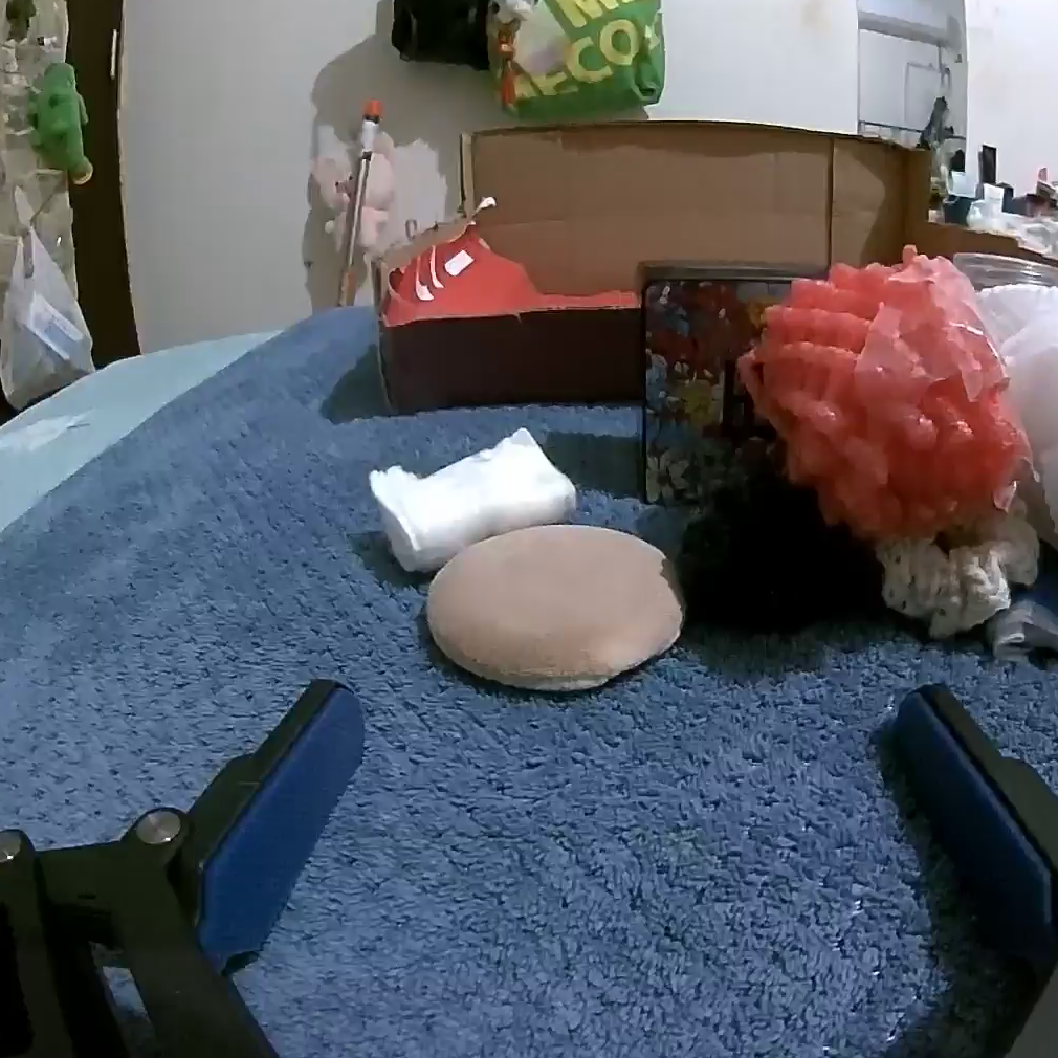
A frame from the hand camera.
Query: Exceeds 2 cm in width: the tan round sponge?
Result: yes
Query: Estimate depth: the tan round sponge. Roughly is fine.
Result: 12 cm
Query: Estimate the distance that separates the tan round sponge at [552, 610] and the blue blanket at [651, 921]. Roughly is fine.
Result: 6 cm
